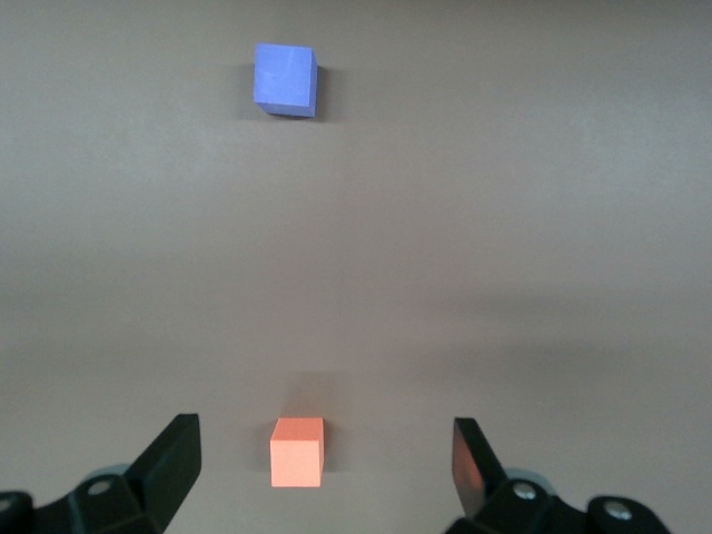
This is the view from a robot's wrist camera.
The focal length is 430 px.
Q: I'd like the distance from the camera to pixel (166, 481).
Options: 12 centimeters | 7 centimeters
A: 12 centimeters
Q: Based on this photo, what's the distance between pixel (129, 211) and pixel (86, 237)?
Options: 4 centimeters | 2 centimeters | 7 centimeters
A: 7 centimeters
Q: Estimate the real-world distance between pixel (294, 445) and pixel (166, 481).
Options: 22 centimeters | 31 centimeters | 43 centimeters | 62 centimeters
A: 43 centimeters
Q: If I'm looking through this camera, how far away is pixel (129, 211)?
Options: 102 centimeters | 53 centimeters
A: 53 centimeters
